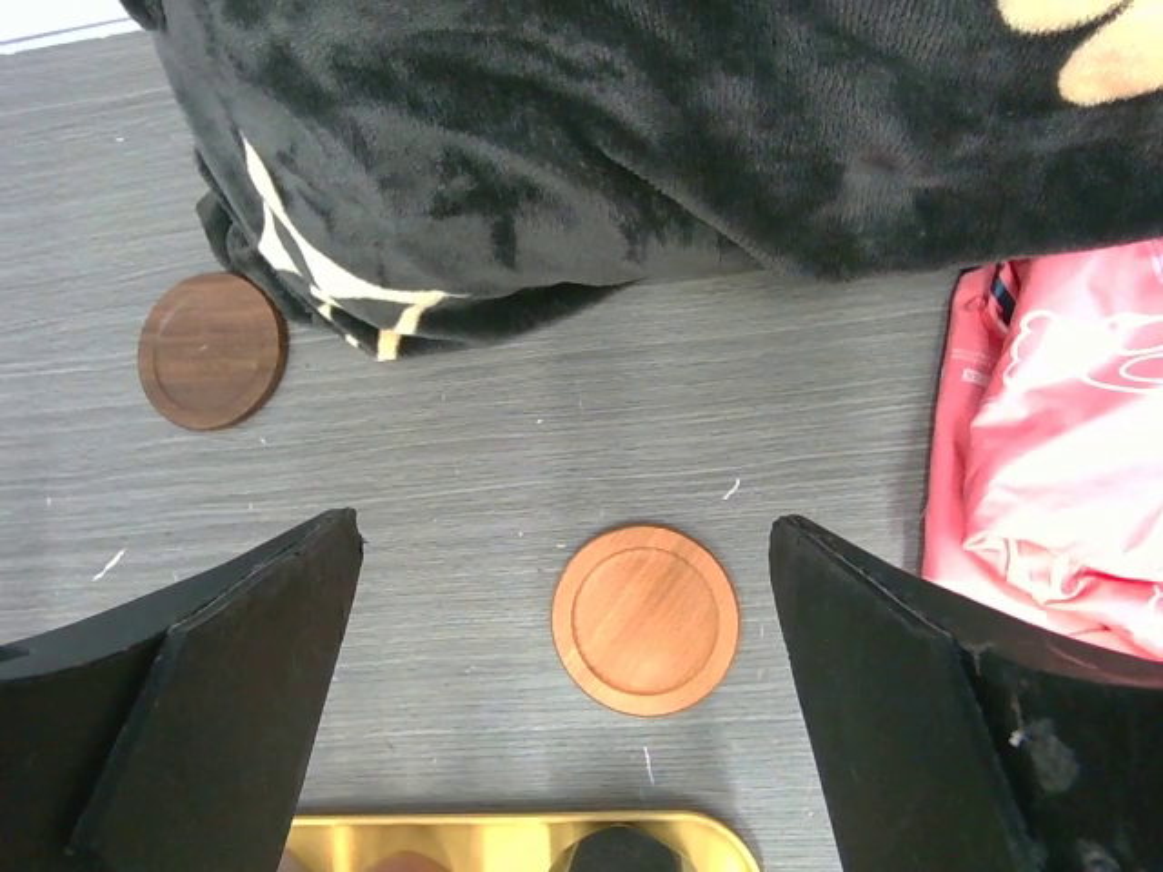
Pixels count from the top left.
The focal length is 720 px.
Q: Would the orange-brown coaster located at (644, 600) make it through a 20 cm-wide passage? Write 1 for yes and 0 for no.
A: 1
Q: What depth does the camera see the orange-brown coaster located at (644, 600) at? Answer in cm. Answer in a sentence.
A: The orange-brown coaster located at (644, 600) has a depth from the camera of 34.2 cm.
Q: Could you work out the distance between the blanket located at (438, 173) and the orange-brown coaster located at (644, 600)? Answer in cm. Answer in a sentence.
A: The vector from the blanket located at (438, 173) to the orange-brown coaster located at (644, 600) has a length of 21.0 cm.
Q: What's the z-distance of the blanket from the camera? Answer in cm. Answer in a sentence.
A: Along the camera's viewing axis, the blanket is 24.6 cm out.
